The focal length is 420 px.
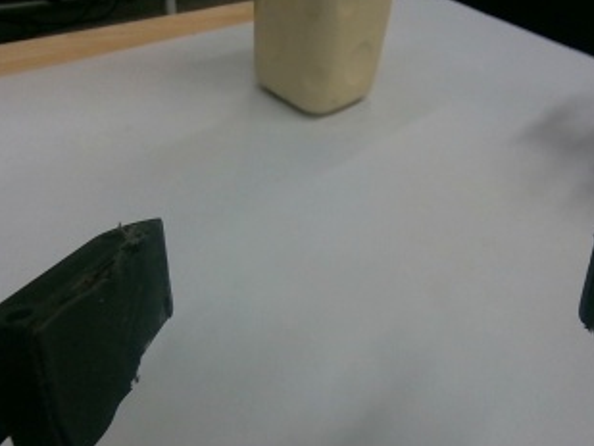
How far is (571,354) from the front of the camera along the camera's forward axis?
198 millimetres

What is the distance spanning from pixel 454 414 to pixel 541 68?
0.441 m

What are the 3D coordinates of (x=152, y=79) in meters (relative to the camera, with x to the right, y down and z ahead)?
(-0.115, -0.115, 0.347)

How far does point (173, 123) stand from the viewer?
12.04 inches

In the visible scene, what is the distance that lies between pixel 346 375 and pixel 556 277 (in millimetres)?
146

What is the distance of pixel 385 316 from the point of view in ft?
0.678

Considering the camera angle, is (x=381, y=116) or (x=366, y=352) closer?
(x=366, y=352)

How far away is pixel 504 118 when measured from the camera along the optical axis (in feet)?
1.194

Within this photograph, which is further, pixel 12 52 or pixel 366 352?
pixel 12 52

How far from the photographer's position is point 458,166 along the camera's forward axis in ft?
0.996

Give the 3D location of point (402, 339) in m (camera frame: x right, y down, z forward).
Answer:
(0.051, 0.056, 0.198)

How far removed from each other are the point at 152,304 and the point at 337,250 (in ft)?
0.521

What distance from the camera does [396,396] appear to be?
0.178 m

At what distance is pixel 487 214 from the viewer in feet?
0.879

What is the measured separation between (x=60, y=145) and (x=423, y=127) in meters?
0.263

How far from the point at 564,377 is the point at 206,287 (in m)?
0.179

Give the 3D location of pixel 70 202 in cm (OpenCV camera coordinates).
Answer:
(-12.5, -1.1, 24.2)

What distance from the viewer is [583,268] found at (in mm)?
239

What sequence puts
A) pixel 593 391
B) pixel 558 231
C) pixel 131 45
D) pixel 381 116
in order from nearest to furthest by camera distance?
pixel 593 391, pixel 558 231, pixel 381 116, pixel 131 45

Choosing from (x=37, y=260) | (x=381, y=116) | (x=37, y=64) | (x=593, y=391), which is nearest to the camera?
(x=593, y=391)

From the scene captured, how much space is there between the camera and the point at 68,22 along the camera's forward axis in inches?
71.25

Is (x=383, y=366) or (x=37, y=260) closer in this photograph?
(x=383, y=366)

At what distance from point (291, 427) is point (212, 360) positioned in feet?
0.145
